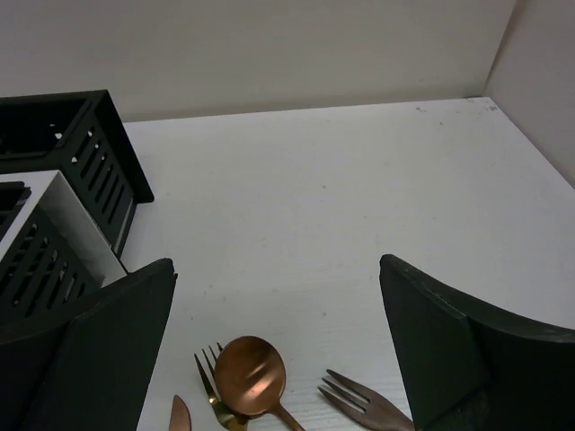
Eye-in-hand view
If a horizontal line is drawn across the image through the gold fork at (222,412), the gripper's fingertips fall above it.
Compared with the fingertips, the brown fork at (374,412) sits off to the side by 6 centimeters to the right.
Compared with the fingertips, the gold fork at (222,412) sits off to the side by 4 centimeters to the left.
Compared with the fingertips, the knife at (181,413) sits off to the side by 7 centimeters to the left.
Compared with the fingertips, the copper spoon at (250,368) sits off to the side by 2 centimeters to the left.
